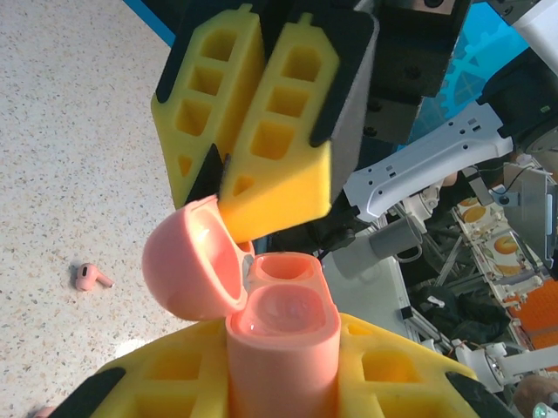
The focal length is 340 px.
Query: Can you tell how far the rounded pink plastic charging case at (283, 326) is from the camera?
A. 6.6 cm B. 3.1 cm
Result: A
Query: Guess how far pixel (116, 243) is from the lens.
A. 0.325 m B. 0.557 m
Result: A
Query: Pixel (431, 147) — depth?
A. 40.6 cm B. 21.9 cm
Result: A
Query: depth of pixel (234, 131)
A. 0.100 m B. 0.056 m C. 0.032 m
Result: A
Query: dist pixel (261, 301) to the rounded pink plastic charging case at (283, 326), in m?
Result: 0.007 m
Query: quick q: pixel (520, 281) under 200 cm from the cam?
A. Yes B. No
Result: B
